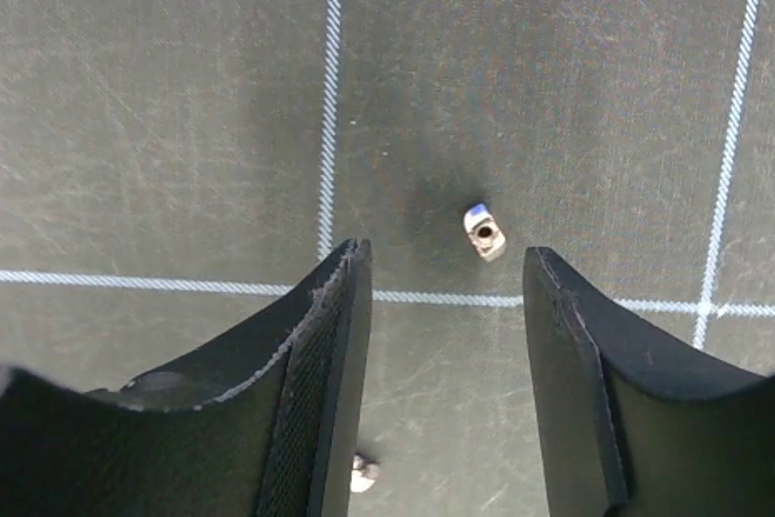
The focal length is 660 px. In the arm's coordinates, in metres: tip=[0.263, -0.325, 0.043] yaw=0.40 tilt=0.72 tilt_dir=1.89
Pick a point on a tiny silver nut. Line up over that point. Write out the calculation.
Tiny silver nut: at (485, 230)
Going straight down, the gripper lands at: (439, 233)
Gap right in the image ≈ 0.012 m
Gap up in the image ≈ 0.001 m
Image right, in the arm's axes = (cos(yaw), sin(yaw)) = (cos(0.40), sin(0.40)) = (0.921, 0.389)
Image up, in the arm's axes = (-sin(yaw), cos(yaw)) = (-0.389, 0.921)
Move = gap right · image right + gap up · image up = 0.012 · (0.921, 0.389) + 0.001 · (-0.389, 0.921) = (0.011, 0.006) m
New position = tip + move = (0.263, -0.325) + (0.011, 0.006) = (0.274, -0.319) m
Length of the move = √(0.011² + 0.006²) = 0.013 m
Already lined up (within 0.02 m)? 0.013 < 0.02, so yes
